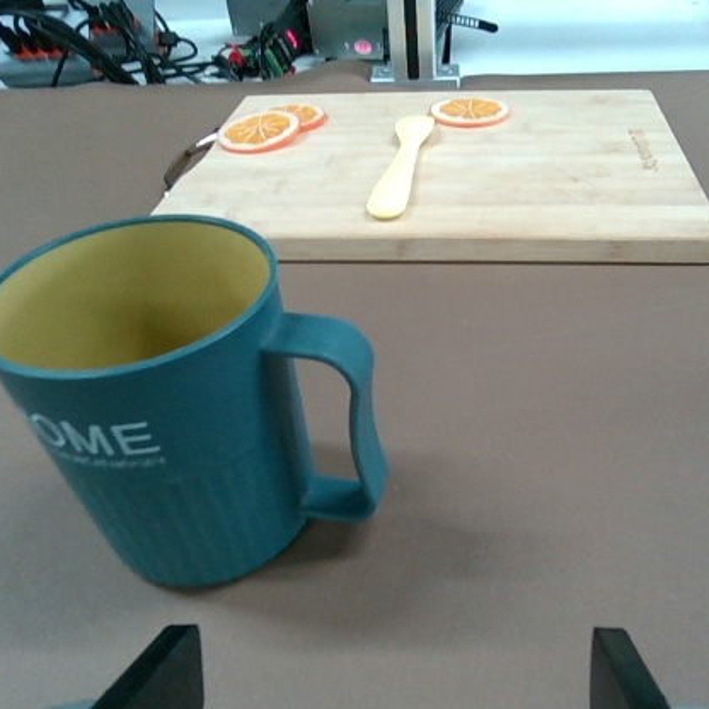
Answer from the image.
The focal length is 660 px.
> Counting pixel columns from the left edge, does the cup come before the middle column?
yes
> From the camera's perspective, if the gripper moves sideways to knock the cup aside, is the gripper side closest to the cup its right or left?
left
